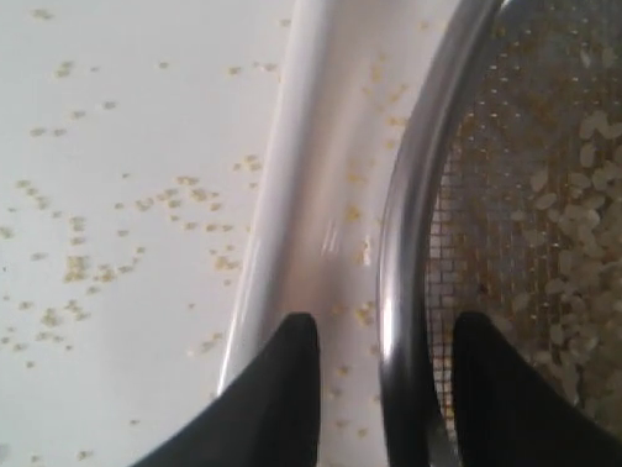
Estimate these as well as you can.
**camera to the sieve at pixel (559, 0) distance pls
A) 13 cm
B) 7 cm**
A

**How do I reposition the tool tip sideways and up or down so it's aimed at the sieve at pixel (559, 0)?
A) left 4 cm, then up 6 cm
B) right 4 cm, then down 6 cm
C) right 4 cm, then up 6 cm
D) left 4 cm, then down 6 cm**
C

